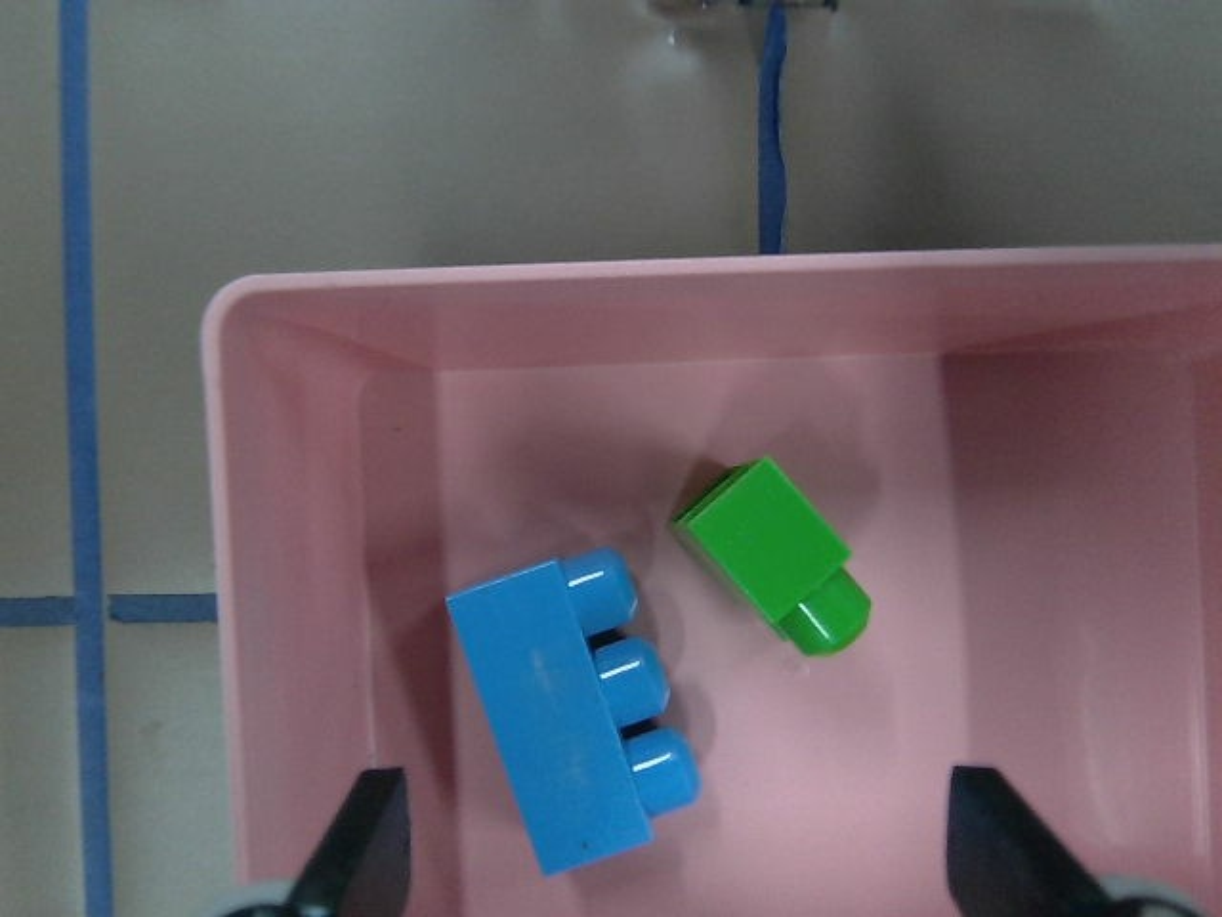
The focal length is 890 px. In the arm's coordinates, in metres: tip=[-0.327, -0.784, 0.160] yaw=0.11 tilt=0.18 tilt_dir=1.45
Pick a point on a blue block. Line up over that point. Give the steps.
Blue block: at (575, 717)
Spot straight below the gripper: (642, 664)
Gap right in the picture: about -0.023 m
Gap up in the picture: about -0.015 m
Picture right, in the arm's axes = (cos(yaw), sin(yaw)) = (cos(0.11), sin(0.11)) = (0.994, 0.110)
Picture up, in the arm's axes = (-sin(yaw), cos(yaw)) = (-0.110, 0.994)
Move = gap right * picture right + gap up * picture up = -0.023 * (0.994, 0.110) + (-0.015) * (-0.110, 0.994) = (-0.021, -0.017) m
New position = tip + move = (-0.327, -0.784) + (-0.021, -0.017) = (-0.348, -0.801) m
Length of the move = sqrt((-0.021)^2 + (-0.017)^2) = 0.027 m
Lined up before the move (within 0.02 m)? 0.027 >= 0.02, so no
